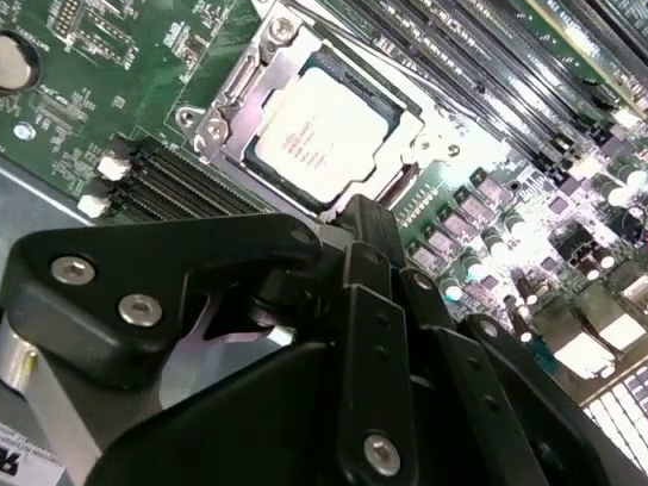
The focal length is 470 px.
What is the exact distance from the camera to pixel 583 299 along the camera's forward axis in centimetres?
22.0

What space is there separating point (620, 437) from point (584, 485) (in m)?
0.13

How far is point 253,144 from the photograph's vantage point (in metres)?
0.19

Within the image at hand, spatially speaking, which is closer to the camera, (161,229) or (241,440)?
(241,440)

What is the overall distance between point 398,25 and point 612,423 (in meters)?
0.18

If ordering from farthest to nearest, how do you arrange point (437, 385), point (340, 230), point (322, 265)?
point (340, 230), point (322, 265), point (437, 385)

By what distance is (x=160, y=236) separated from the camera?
0.09 meters

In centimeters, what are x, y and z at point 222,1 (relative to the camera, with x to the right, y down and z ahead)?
(-3.7, -8.9, 17.5)

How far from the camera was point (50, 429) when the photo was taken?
0.238ft

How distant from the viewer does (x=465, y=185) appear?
0.20m

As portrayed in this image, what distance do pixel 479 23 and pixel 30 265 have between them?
0.541 feet

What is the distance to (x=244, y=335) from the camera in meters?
0.11

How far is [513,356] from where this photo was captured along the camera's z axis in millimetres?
114

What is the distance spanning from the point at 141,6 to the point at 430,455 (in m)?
0.18

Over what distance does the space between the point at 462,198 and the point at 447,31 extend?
2.61 inches

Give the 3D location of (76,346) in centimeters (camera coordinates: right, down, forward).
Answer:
(-3.7, 1.5, 7.0)

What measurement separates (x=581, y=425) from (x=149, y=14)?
19.0cm

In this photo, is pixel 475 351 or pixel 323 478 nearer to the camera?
pixel 323 478

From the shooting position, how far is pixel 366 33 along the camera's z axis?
175mm

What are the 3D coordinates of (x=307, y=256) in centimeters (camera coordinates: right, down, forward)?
(-0.4, 0.3, 11.3)

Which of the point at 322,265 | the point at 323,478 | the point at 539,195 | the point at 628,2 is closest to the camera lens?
the point at 323,478

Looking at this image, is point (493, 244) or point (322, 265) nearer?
point (322, 265)

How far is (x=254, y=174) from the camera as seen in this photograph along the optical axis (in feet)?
0.66
